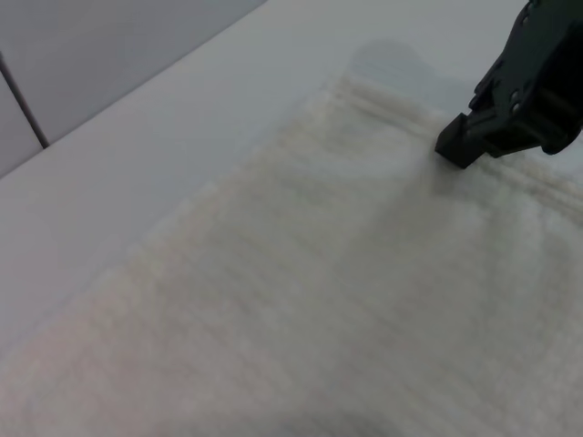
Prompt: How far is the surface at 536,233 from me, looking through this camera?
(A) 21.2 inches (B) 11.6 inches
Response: B

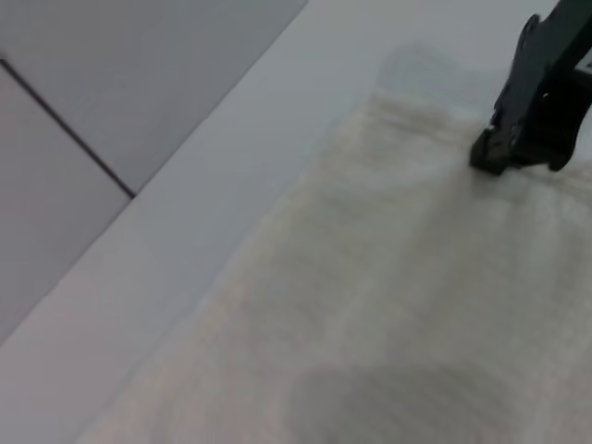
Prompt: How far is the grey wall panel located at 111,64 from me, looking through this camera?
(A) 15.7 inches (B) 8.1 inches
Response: A

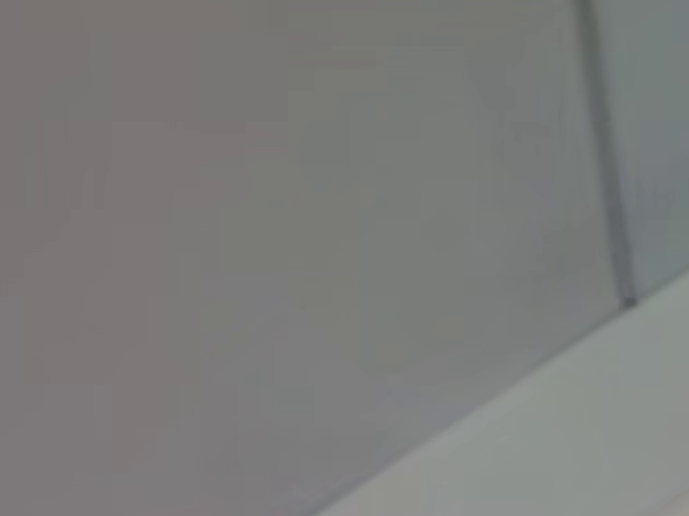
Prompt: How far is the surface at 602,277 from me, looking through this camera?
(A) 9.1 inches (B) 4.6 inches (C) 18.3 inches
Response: C

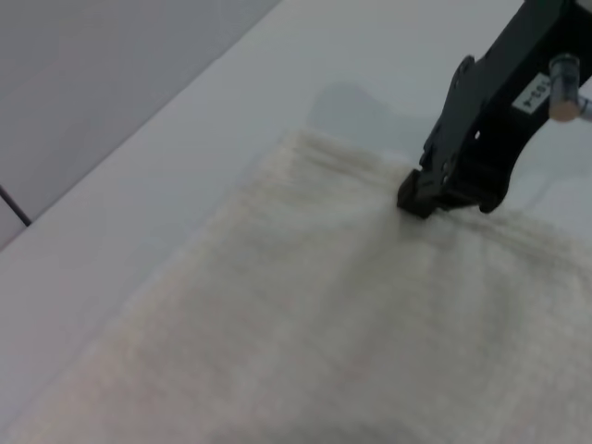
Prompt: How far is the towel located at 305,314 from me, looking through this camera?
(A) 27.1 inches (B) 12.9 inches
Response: B

